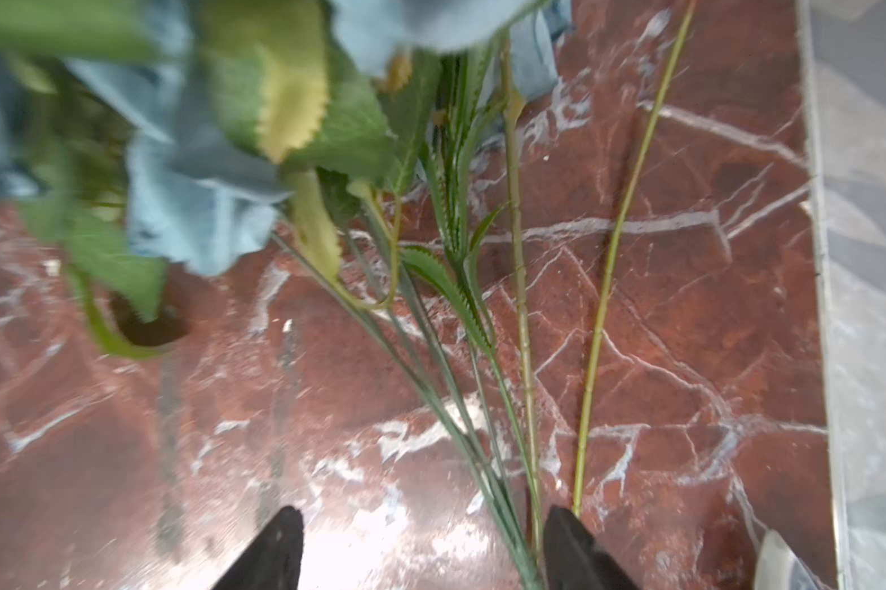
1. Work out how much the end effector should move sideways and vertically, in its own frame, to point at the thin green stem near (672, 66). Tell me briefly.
Shift 11.0 cm to the right and 10.2 cm up.
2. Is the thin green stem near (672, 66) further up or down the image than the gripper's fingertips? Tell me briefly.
In the image, the thin green stem near (672, 66) appears further up.
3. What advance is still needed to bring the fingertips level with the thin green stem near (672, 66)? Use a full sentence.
Counting only the direction the gripper points, the thin green stem near (672, 66) is ahead of the jaw tips by 13.4 cm.
